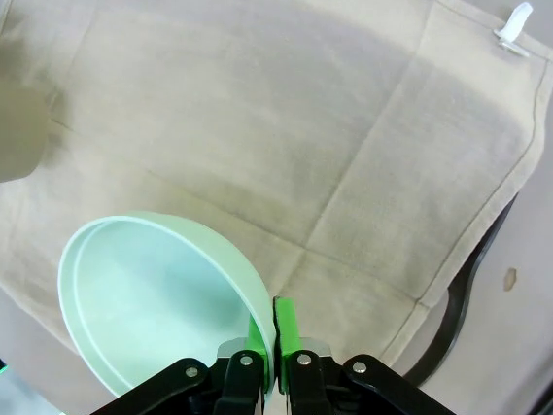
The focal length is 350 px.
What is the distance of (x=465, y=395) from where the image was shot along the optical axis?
212mm

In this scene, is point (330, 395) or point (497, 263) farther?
point (497, 263)

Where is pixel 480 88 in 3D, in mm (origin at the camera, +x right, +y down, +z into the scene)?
(111, -65, 163)

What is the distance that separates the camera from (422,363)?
0.590 feet

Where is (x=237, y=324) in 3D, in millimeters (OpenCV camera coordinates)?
(-18, 55, 161)

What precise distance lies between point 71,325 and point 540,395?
333 millimetres

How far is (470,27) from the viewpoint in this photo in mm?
172

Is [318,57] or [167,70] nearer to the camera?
[318,57]

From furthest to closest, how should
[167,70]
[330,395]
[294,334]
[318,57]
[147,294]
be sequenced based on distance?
1. [167,70]
2. [318,57]
3. [147,294]
4. [294,334]
5. [330,395]

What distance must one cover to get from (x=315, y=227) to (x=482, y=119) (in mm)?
114

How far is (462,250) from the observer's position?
0.589 ft

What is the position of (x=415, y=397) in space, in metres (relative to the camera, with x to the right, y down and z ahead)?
(0.040, 0.054, 0.086)

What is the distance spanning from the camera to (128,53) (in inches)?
8.27

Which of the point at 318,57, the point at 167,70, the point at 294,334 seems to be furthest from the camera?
the point at 167,70

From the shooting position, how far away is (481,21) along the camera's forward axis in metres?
0.170

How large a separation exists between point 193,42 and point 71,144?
11.9 cm

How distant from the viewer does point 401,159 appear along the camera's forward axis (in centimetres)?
18.7

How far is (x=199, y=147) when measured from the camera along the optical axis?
212mm

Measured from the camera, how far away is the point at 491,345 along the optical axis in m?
0.203

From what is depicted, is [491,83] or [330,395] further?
[491,83]

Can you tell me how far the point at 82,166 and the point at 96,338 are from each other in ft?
0.443

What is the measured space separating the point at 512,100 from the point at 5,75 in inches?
15.10

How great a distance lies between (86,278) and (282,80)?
148mm
